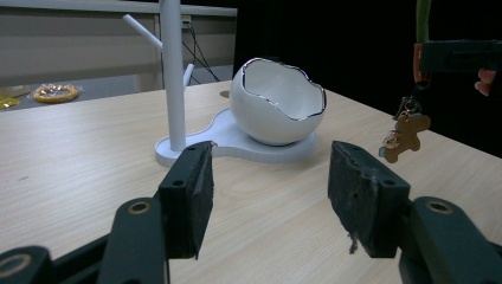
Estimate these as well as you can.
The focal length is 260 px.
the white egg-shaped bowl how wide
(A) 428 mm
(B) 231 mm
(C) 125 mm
C
